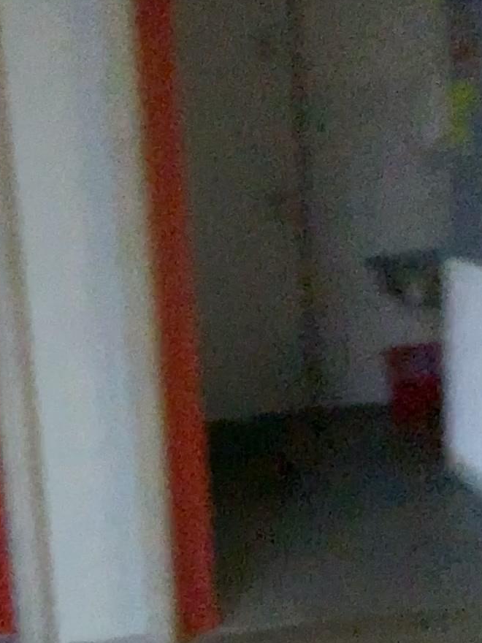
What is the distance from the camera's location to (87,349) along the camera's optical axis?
300 centimetres

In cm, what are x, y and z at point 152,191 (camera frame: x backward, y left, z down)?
(-301, 22, -33)

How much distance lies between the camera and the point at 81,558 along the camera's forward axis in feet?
10.1

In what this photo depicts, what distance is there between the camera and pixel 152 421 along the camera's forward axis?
304 centimetres

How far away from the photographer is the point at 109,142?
2.94 meters

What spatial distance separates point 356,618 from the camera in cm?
334

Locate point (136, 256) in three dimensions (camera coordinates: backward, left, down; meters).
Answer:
(-3.02, 0.27, -0.17)

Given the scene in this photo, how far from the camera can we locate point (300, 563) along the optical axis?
377 centimetres

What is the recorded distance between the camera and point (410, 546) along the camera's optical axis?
385 cm

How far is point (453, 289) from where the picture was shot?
4463 mm

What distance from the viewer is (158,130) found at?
3015 mm
